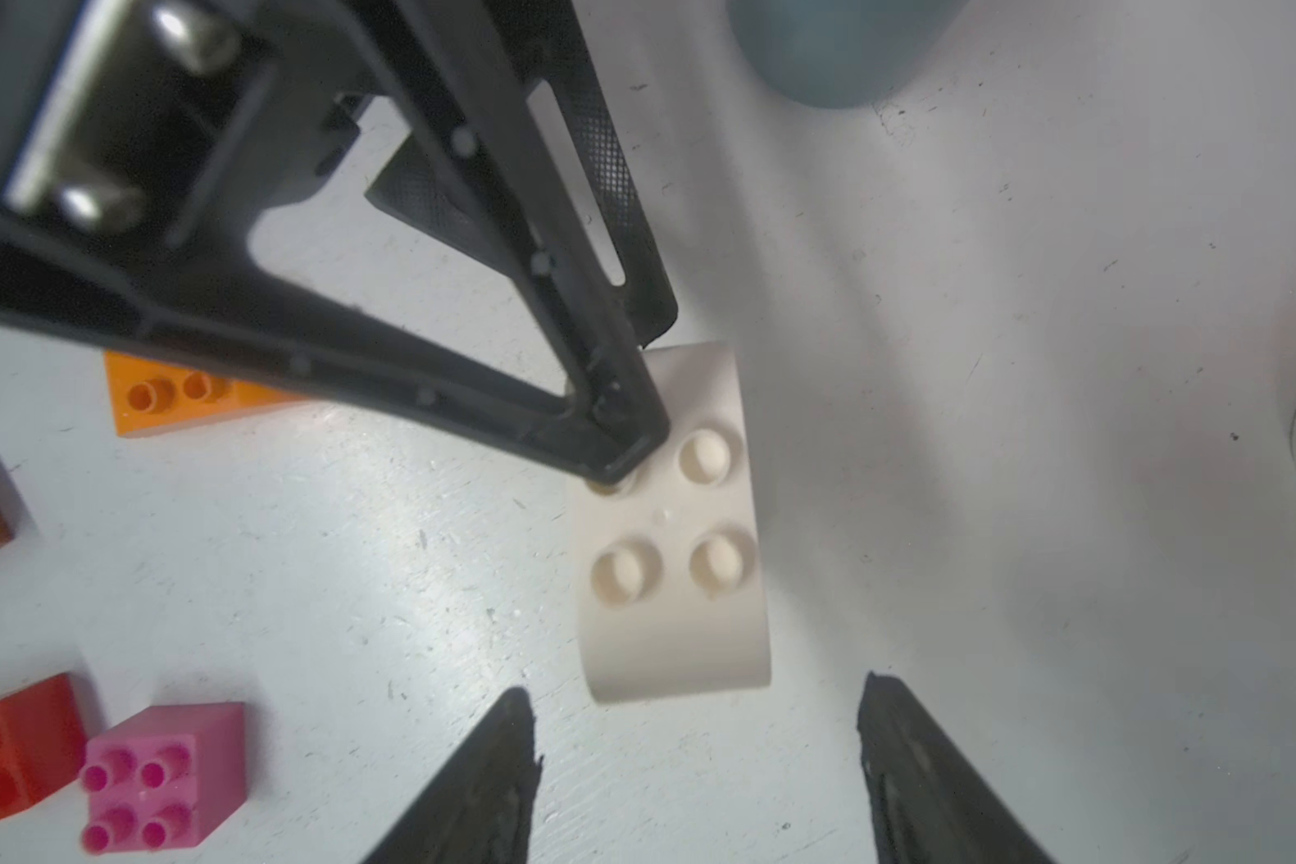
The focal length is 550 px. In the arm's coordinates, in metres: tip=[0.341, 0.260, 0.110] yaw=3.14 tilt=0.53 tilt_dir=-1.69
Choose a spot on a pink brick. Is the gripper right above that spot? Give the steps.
Pink brick: pixel (162, 776)
Where the gripper would land: (673, 690)
Offset right in the image ≈ -0.145 m
Offset up in the image ≈ -0.054 m
Image right, in the arm's axes = (cos(yaw), sin(yaw)) = (cos(3.14), sin(3.14)) = (-1.000, 0.002)
Image up, in the arm's axes = (-sin(yaw), cos(yaw)) = (-0.002, -1.000)
Move = offset right × image right + offset up × image up = -0.145 × (-1.000, 0.002) + (-0.054) × (-0.002, -1.000) = (0.145, 0.054) m
New position = tip + move = (0.341, 0.260) + (0.145, 0.054) = (0.486, 0.314) m
Distance to move = √(0.145² + 0.054²) = 0.155 m
Lined up (within 0.02 m)? 0.155 ≥ 0.02, so no
